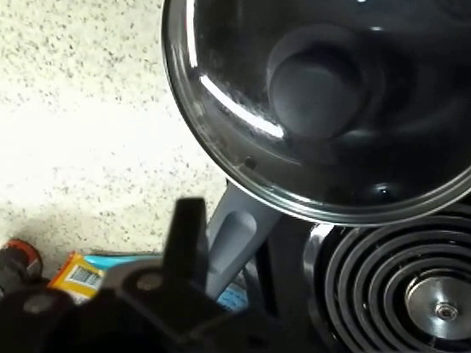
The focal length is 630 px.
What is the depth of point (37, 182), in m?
0.630
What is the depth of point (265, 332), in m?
0.094
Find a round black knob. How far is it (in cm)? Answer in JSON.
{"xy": [317, 86], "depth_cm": 27.7}
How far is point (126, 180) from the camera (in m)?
0.590
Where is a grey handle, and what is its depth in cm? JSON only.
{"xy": [242, 223], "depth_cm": 40.6}
